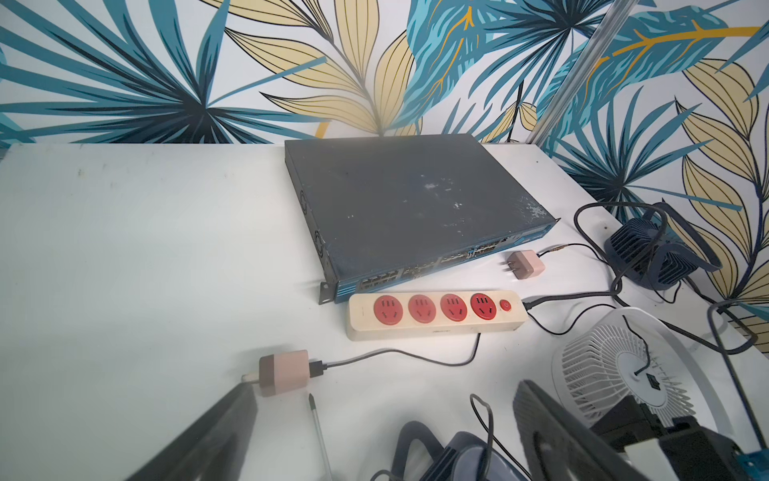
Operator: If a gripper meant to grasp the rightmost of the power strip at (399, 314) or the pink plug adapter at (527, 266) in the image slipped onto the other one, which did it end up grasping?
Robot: the power strip
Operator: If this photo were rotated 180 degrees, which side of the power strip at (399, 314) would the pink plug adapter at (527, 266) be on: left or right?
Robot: left
